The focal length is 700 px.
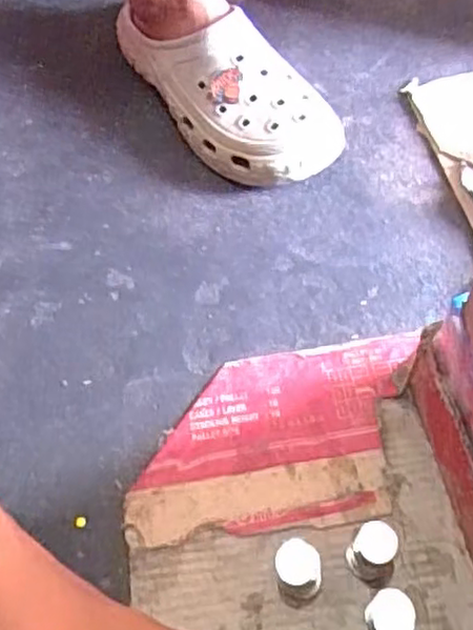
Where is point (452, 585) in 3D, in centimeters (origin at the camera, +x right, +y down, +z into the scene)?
(13.4, 16.4, 46.4)

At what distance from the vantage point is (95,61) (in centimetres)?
69.6

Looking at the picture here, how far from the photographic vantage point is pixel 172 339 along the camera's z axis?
55.2cm

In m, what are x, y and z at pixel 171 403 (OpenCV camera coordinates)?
(-0.048, 0.063, 0.529)

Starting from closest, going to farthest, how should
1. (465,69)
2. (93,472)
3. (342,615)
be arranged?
(342,615)
(93,472)
(465,69)

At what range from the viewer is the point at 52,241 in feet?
1.96

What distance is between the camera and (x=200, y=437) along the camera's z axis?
1.687 ft

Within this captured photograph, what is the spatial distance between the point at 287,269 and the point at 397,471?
178mm

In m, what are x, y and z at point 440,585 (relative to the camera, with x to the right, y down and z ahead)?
(0.126, 0.164, 0.464)

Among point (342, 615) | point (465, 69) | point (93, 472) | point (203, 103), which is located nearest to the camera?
point (342, 615)

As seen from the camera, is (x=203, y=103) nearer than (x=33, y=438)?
No

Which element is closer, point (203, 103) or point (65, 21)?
point (203, 103)

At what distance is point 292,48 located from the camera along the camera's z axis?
71.6 cm

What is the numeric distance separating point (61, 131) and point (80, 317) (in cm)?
20.8

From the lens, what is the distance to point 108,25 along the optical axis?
710 mm

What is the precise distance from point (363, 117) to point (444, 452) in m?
0.34

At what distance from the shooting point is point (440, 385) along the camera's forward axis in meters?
0.46

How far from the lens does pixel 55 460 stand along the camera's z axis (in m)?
0.51

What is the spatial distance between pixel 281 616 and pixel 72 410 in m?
0.20

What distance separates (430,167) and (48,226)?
34.4cm

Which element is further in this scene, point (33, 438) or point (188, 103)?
point (188, 103)

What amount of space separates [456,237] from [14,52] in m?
0.49

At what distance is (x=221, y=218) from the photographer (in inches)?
23.76
